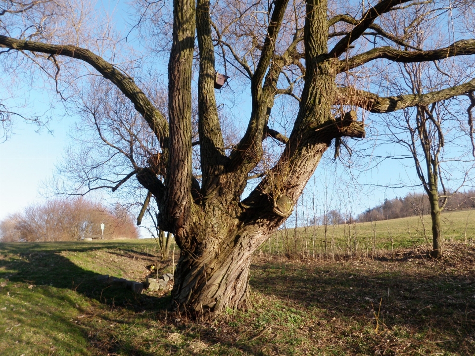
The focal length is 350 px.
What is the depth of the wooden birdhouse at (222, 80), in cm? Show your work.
Endpoints: (217, 71), (217, 89)
Actual size ≈ 34.4 cm
Apparent size = 89 − 71 = 18 px
Distance from the camera = focal length × actual size ÷ apparent size = 350 × 34.4 ÷ 18 = 668.9 cm
